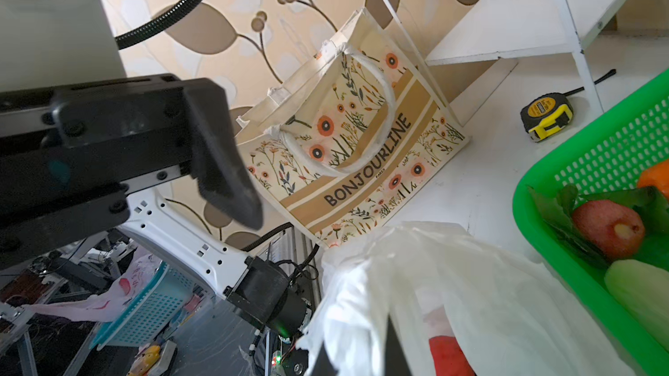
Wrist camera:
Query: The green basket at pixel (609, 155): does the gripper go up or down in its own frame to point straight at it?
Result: Down
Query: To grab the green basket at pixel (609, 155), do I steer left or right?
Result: Right
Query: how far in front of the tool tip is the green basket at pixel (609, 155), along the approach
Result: About 0.222 metres
